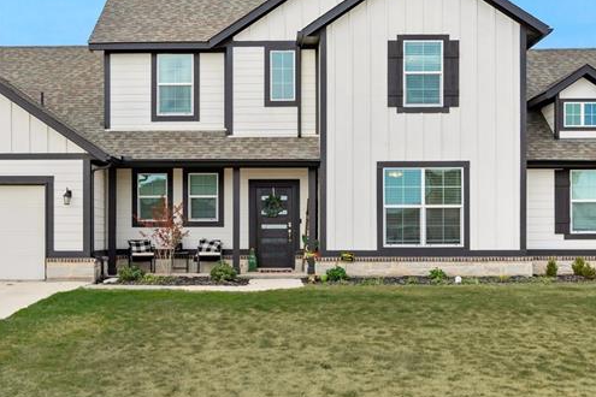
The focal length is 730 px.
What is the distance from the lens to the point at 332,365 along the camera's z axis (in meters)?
9.35

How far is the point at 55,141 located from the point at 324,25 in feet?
24.0

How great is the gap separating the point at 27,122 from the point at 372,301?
9.56m

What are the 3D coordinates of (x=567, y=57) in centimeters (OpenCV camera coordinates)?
(857, -455, 2365)

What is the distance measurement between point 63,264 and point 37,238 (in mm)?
978

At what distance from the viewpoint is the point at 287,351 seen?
10.0 meters

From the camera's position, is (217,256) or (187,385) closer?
(187,385)

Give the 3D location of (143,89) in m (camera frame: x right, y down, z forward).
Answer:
(-4.35, -3.08, 20.09)

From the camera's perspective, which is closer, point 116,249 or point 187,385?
point 187,385

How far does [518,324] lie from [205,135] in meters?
10.3

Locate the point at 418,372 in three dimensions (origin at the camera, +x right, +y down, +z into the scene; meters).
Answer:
(1.45, 2.11, 9.08)

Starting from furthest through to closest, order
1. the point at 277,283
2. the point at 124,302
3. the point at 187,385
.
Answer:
the point at 277,283, the point at 124,302, the point at 187,385

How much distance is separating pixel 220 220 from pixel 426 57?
6.90m

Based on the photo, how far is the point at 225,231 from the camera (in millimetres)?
19689

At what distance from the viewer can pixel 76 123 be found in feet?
65.8

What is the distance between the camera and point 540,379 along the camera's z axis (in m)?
8.84

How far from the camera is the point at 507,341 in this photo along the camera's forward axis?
1106 cm

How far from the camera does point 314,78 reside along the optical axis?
19621 millimetres

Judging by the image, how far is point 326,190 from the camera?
18.4m

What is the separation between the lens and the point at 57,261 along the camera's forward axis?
57.9ft

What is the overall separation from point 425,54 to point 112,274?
9977 millimetres

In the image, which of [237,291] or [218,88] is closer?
[237,291]

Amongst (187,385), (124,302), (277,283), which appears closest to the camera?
(187,385)
